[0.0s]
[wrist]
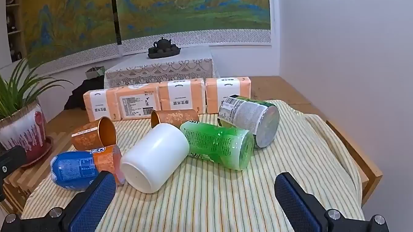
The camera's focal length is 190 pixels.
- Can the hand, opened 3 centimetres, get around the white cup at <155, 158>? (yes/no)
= no
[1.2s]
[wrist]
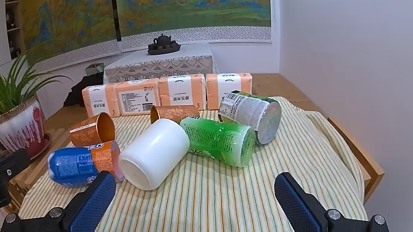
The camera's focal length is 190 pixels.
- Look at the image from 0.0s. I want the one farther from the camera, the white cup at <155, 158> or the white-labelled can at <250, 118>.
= white-labelled can
